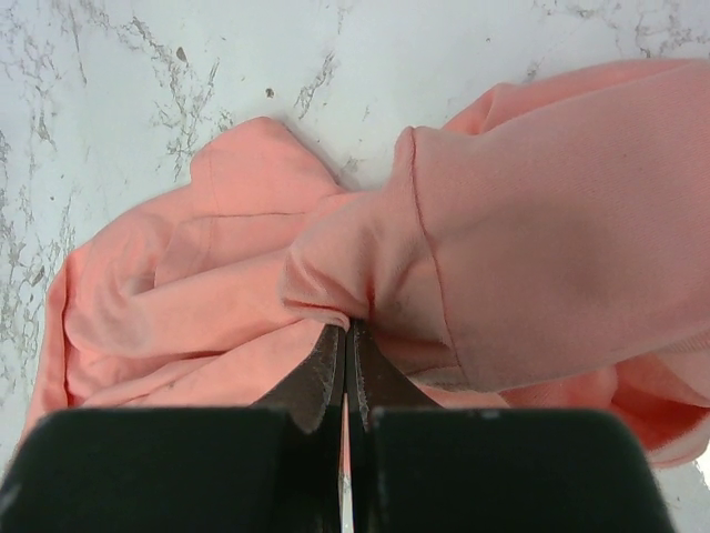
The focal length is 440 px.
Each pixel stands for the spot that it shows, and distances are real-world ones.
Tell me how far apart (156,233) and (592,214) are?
0.876 feet

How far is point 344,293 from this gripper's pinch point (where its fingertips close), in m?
0.018

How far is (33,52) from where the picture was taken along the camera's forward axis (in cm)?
41.1

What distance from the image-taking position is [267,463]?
32 mm

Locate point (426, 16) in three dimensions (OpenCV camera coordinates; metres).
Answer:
(0.037, -0.125, 0.215)

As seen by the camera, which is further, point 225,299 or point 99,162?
point 99,162

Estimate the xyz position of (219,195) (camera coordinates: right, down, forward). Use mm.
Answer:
(-81, -43, 262)

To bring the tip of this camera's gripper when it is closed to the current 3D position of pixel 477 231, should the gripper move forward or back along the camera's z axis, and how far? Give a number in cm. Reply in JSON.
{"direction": "back", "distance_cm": 2.3}

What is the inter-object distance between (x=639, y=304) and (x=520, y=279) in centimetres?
3.2

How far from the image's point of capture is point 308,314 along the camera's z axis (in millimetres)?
140

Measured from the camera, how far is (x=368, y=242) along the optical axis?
0.131 m

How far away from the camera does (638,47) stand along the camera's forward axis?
0.556 ft

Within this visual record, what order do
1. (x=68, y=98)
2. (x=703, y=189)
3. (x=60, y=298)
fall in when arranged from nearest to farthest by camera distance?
(x=703, y=189) < (x=60, y=298) < (x=68, y=98)

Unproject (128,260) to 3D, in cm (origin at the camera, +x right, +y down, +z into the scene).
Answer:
(-16.0, -0.5, 30.7)

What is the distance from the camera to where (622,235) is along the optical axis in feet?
0.390

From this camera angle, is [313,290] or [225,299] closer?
[313,290]

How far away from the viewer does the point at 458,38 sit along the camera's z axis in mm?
206

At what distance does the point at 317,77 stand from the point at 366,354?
19.1 centimetres

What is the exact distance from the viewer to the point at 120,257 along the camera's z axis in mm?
314

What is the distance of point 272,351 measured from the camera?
21.3cm

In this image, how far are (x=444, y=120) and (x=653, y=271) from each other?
0.398 feet

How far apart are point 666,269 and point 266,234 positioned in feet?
0.598

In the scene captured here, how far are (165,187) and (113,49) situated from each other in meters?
0.141

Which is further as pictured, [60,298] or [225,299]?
[60,298]

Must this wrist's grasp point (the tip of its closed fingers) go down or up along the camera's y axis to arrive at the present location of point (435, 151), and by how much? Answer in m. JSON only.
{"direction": "up", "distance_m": 0.055}

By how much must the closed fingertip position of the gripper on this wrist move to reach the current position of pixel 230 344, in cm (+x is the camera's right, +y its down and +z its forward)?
(-6.4, 2.1, 8.4)

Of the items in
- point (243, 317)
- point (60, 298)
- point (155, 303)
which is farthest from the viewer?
point (60, 298)
